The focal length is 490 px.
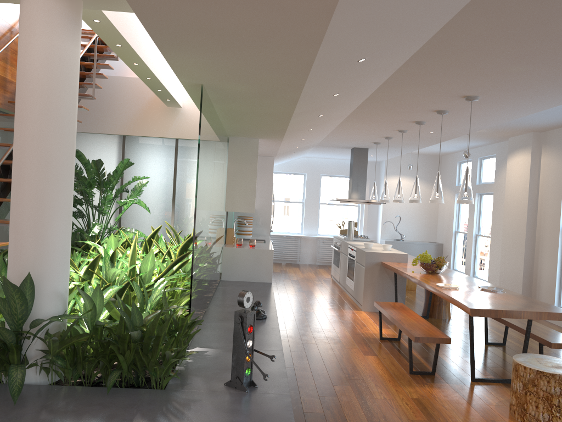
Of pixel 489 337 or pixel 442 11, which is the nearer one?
pixel 442 11

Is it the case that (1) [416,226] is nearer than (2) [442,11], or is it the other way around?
(2) [442,11]

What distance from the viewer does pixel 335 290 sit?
27.0 ft

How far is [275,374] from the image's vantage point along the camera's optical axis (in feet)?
10.1

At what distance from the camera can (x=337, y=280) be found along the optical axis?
886cm

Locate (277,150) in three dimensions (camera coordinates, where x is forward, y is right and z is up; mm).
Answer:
(7745, -48, 965)

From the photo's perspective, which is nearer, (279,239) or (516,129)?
(516,129)

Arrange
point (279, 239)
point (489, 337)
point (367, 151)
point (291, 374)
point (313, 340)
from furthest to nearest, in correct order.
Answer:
1. point (279, 239)
2. point (367, 151)
3. point (489, 337)
4. point (313, 340)
5. point (291, 374)

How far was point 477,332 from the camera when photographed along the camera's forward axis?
597 centimetres

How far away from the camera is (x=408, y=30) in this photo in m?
2.69

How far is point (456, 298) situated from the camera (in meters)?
4.24

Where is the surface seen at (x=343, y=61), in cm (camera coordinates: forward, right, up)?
(298, 38, 91)

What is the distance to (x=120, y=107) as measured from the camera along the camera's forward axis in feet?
22.6

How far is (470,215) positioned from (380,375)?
6112 mm

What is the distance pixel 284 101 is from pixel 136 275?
71.1 inches

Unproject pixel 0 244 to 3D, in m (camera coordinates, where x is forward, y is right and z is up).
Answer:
(3.65, -2.10, -0.25)

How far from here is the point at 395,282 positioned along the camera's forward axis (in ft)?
21.4

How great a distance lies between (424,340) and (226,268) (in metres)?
3.05

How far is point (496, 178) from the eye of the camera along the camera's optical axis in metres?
8.54

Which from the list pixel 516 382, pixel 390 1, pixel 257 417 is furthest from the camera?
pixel 516 382

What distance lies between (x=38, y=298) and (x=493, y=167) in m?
8.15

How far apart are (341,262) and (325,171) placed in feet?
11.5

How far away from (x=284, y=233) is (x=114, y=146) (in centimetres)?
548
